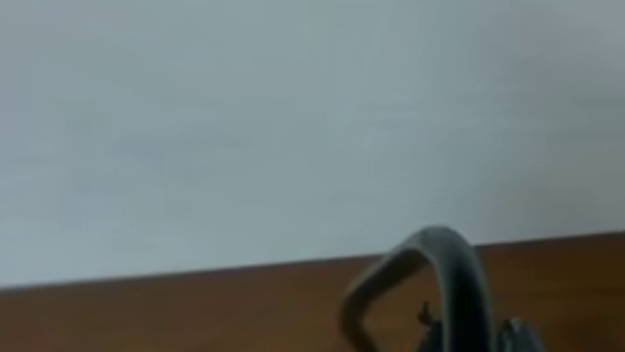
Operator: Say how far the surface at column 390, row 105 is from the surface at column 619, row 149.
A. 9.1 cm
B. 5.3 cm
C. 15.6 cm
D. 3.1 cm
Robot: C.
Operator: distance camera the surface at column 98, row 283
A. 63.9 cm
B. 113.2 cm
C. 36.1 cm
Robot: A.
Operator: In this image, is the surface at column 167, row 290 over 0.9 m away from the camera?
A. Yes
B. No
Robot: B.
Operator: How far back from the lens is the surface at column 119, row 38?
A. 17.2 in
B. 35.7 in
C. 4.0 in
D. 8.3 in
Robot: A.
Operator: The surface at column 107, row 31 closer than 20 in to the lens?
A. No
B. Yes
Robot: B.
